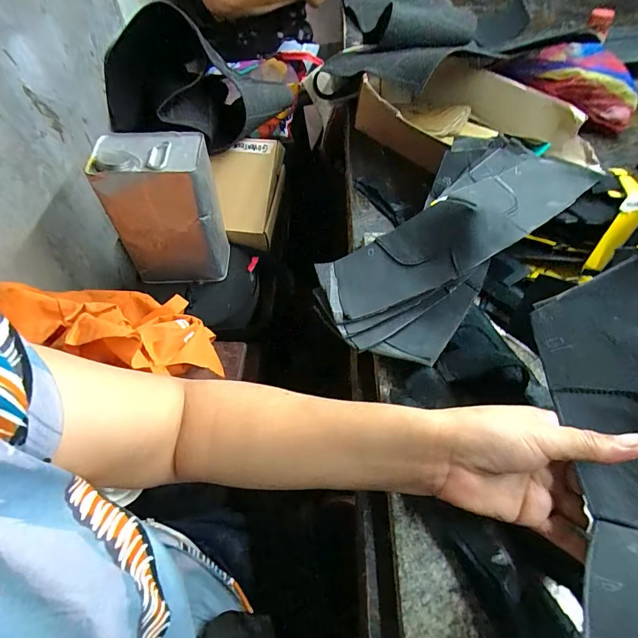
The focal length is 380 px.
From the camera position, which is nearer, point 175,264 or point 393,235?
point 393,235

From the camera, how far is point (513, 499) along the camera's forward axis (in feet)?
0.812

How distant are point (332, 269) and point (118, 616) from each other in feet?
1.012

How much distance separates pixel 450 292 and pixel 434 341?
0.062m

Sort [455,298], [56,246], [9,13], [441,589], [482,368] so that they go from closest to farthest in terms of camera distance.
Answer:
[441,589]
[482,368]
[455,298]
[9,13]
[56,246]

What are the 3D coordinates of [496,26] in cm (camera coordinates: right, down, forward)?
(37.7, -62.2, 80.7)

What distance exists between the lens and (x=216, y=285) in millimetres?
708

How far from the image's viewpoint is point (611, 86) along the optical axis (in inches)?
23.88

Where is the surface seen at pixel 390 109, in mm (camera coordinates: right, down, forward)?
(104, -307, 556)

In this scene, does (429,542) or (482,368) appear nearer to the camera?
(429,542)

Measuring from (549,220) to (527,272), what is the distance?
0.055 meters

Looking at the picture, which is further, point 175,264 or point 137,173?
point 175,264

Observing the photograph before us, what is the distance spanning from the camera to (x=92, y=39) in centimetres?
71.0

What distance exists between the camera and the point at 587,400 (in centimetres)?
25.5

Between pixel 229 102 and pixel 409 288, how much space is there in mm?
694

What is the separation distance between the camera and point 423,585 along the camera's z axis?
264 mm

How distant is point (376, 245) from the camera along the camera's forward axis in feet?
1.336

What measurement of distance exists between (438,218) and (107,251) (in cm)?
64.2

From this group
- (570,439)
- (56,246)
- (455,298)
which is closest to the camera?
(570,439)

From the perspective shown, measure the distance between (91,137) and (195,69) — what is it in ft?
1.256

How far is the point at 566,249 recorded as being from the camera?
39.9 cm

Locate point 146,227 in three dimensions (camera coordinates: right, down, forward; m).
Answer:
(-0.270, -0.143, 0.593)

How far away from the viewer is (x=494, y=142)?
45.7 cm
